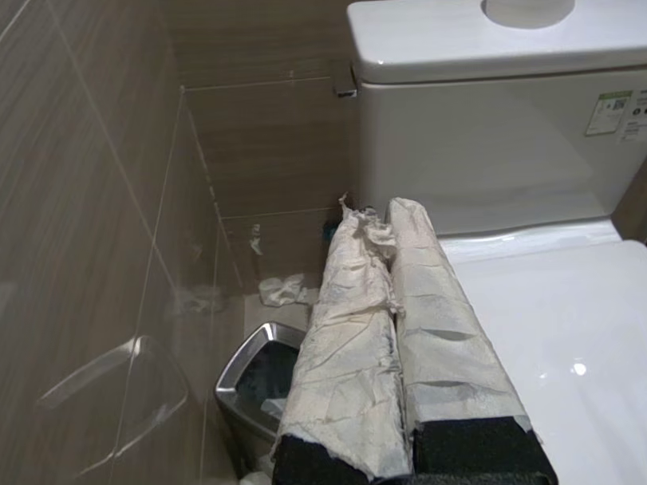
* **the point at (69, 3) distance from viewpoint:** 18.4 inches
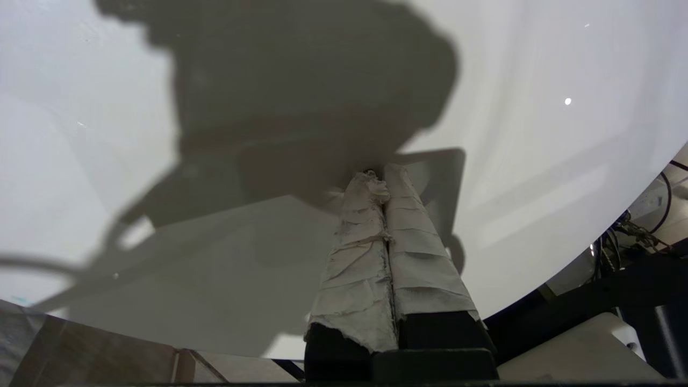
* **the point at (220, 159) distance from viewpoint:** 5.5 inches
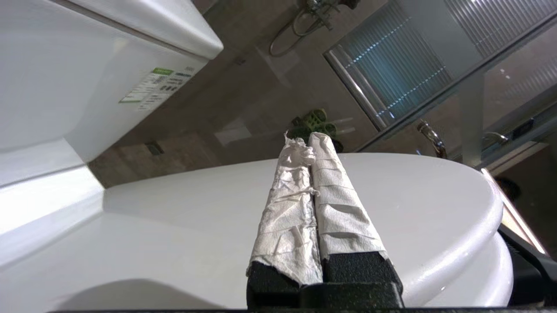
* **the point at (28, 215) distance from viewpoint:** 14.1 inches
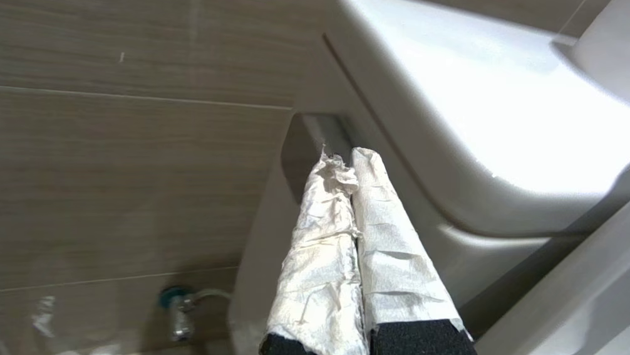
* **the point at (491, 209) distance from viewpoint:** 6.4 inches
